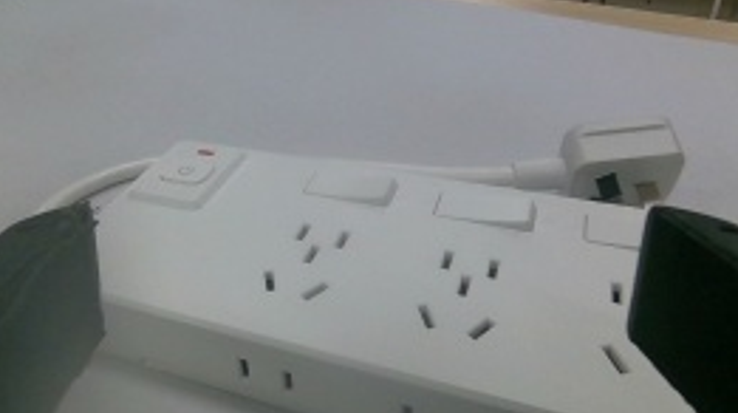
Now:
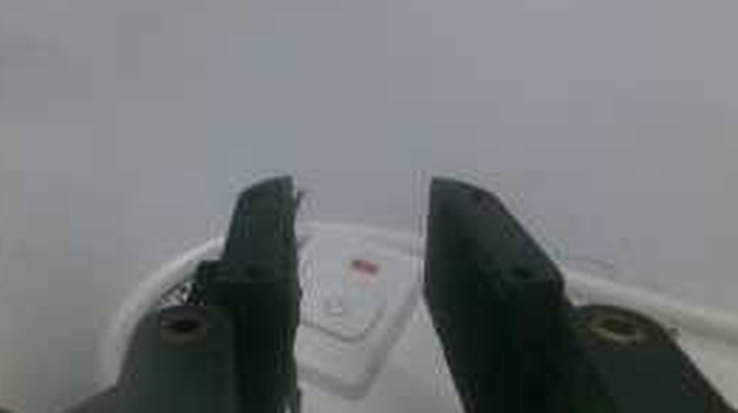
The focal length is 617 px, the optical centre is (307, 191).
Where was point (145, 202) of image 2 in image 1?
[56, 158]
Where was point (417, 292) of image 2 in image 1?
[239, 161]
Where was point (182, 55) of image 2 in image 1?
[85, 73]
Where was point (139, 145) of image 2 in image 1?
[51, 127]
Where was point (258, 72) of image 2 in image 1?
[146, 80]
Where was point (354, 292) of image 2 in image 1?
[197, 163]
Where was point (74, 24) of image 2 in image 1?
out of view
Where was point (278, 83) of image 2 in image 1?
[161, 85]
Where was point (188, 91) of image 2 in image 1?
[90, 94]
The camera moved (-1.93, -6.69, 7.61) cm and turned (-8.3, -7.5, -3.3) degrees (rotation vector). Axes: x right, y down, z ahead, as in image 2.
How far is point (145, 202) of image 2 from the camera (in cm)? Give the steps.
Match in image 1: (56, 158)
Lens distortion: small
With the camera's turn undone = (56, 158) rotated by (8.3, 7.5, 3.3) degrees = (147, 58)
Disparity in y = 58 - 202 = -144 px
Pixels from centre = 58 - 191 = -133 px
Depth = (focal length * move down - pixels from centre * move ahead) / disparity = (617 * (-6.69) - (-133) * 7.61) / (-144) = (-4127.73 - (-1012.13)) / (-144) = -3115.6 / (-144) = 21.6 cm
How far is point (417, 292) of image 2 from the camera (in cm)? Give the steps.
Match in image 1: (239, 161)
Lens distortion: small
With the camera's turn undone = (239, 161) rotated by (8.3, 7.5, 3.3) degrees = (324, 69)
Disparity in y = 69 - 292 = -223 px
Pixels from centre = 69 - 191 = -122 px
Depth = (focal length * move down - pixels from centre * move ahead) / disparity = (617 * (-6.69) - (-122) * 7.61) / (-223) = (-4127.73 - (-928.42)) / (-223) = -3199.31 / (-223) = 14.3 cm
